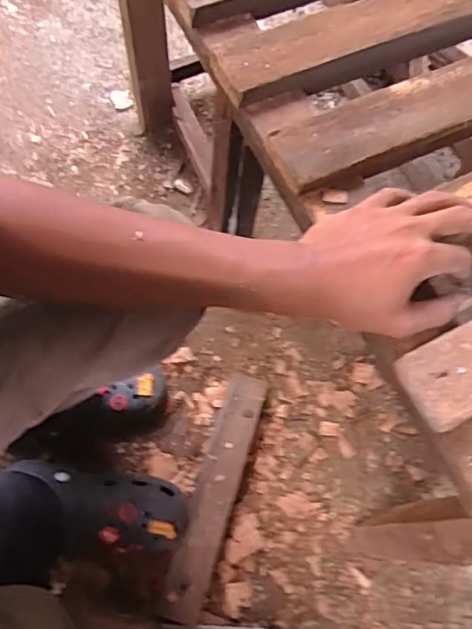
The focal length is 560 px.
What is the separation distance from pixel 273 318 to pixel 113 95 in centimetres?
50.4

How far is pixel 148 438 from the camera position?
2.632 ft

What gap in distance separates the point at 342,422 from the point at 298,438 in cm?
6.7

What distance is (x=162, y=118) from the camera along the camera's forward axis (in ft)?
3.080

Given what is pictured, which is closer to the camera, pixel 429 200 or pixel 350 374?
pixel 429 200

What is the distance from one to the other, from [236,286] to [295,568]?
1.676 feet

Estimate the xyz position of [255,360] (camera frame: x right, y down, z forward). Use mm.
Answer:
(29, 67, 840)

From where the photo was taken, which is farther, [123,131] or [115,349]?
[123,131]

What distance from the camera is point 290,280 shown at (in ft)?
1.249

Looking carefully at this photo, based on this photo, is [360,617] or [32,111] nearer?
[360,617]

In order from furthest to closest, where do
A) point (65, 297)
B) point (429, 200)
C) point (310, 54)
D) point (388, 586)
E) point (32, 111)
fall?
point (32, 111)
point (388, 586)
point (310, 54)
point (429, 200)
point (65, 297)

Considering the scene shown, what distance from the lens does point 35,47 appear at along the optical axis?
1.026m

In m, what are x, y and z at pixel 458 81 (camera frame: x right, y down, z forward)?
(0.195, -0.205, 0.482)

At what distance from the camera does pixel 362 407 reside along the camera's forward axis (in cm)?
82.0

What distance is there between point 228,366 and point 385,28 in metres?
0.502

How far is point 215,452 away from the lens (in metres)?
0.759

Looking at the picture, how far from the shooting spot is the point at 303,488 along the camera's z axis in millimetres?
778

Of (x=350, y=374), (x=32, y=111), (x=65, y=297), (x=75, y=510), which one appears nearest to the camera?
(x=65, y=297)

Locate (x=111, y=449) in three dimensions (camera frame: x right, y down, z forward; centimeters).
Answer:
(-17.5, 18.9, 79.8)

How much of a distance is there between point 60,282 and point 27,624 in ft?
1.423

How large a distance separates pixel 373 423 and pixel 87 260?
0.577 metres

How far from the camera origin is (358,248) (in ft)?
1.279

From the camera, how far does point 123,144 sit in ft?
3.156
